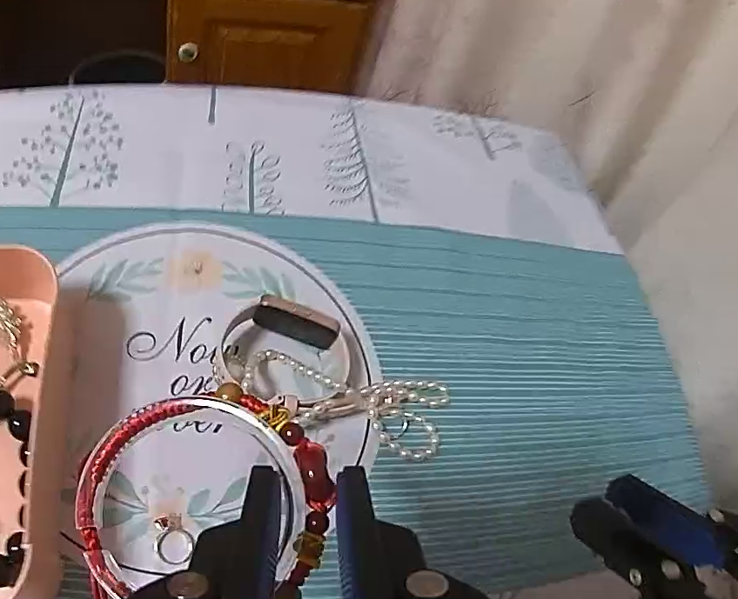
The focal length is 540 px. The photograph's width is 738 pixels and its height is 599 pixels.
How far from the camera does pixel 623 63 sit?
16.66 inches

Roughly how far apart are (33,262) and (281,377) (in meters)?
0.14

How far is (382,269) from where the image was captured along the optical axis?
332mm

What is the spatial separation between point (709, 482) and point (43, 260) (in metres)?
0.45

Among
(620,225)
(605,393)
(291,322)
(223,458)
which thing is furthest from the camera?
(620,225)

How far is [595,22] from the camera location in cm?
45.3

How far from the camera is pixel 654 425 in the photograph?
0.32 m

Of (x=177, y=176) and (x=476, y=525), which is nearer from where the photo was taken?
(x=476, y=525)

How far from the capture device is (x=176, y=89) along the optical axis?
0.39m

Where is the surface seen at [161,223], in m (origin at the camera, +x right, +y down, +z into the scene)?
(-0.126, -0.048, 0.308)

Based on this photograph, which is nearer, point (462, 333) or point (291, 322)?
point (291, 322)

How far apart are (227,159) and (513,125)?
276 mm

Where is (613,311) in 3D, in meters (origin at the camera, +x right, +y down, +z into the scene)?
(0.184, 0.007, 0.372)

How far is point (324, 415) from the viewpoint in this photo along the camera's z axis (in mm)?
262

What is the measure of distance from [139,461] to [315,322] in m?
0.11

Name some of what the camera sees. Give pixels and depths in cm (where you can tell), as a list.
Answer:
- curtain (716, 51): 33.0 cm
- ring (172, 538)

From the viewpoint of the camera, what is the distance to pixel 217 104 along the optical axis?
0.39m

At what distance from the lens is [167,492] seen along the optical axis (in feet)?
0.73
